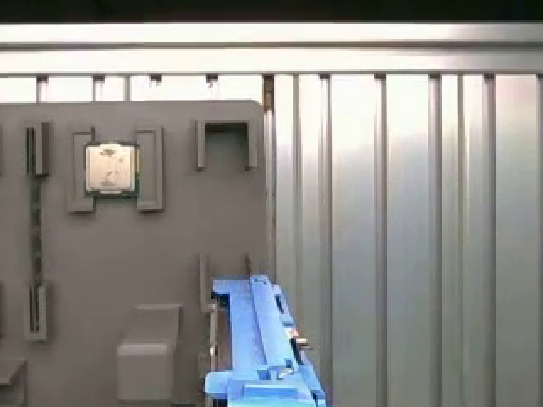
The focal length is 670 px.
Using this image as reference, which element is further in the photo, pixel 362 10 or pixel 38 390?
pixel 362 10

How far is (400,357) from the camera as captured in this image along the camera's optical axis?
0.49 m

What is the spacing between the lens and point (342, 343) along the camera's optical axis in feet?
1.60

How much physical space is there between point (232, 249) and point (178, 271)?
0.04 m

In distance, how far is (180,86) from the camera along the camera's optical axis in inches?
18.35

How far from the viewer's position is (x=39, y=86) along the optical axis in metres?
0.46

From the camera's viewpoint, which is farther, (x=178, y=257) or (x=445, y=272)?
(x=445, y=272)

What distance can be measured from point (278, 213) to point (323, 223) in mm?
34

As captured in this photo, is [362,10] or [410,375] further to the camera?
[362,10]

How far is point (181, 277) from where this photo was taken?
463 mm

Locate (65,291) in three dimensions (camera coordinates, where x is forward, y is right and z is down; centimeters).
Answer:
(45.4, -14.2, 6.1)

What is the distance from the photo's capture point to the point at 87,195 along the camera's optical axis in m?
0.44

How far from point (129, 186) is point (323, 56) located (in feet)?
0.54

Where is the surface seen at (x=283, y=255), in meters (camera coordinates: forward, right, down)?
(0.482, 0.008, 0.037)

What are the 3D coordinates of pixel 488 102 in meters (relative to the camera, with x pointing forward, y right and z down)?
(0.493, 0.156, -0.074)

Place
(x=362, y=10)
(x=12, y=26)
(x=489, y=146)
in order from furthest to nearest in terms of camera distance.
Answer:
1. (x=362, y=10)
2. (x=489, y=146)
3. (x=12, y=26)

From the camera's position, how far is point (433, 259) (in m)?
0.49

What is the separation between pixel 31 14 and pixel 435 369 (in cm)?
107.8

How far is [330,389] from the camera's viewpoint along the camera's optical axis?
0.49 m

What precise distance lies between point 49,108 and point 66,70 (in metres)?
0.03

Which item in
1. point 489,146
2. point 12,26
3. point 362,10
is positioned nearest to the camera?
point 12,26

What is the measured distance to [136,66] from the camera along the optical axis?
463mm

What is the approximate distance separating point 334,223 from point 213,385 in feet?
1.13
